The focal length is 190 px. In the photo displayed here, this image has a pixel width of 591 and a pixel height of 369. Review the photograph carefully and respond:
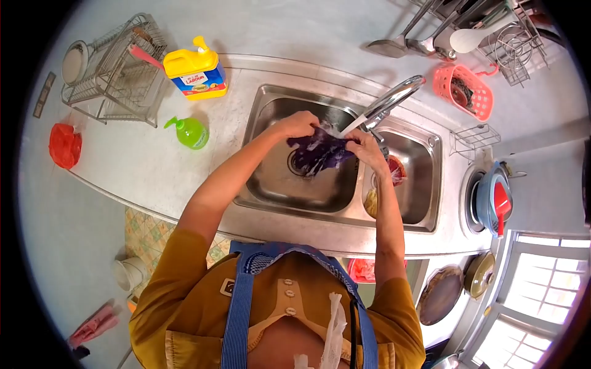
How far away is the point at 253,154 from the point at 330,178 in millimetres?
505

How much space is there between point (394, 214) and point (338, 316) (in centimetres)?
26.2

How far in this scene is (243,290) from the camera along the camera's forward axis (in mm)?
190

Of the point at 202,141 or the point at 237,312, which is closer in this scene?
the point at 237,312

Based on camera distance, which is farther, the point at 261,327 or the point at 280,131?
the point at 280,131

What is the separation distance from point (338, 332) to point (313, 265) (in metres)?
0.147

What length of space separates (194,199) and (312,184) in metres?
0.566

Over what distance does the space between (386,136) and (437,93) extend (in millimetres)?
414

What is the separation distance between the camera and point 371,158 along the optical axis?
0.398m

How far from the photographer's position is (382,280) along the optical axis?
317 mm

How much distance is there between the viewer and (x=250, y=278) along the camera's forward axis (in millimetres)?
213

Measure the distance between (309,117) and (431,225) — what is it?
2.053ft

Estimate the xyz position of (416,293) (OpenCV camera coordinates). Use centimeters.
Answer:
(47.4, 48.6, 62.8)

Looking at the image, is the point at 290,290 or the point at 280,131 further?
the point at 280,131

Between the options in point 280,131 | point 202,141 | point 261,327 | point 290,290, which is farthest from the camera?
point 202,141

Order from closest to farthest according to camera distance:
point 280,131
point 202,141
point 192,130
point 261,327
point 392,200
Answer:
point 261,327 → point 280,131 → point 392,200 → point 192,130 → point 202,141

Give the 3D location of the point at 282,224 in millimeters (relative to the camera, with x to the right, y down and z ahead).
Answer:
(-77, 121, 533)

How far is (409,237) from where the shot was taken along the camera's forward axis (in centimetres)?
58.8

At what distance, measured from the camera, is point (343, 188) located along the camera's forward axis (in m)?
0.719

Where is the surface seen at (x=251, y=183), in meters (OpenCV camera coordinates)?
(-0.213, 0.003, 0.683)

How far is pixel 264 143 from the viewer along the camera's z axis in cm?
33.6

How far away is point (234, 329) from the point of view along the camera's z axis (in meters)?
0.135

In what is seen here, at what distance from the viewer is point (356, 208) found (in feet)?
2.049
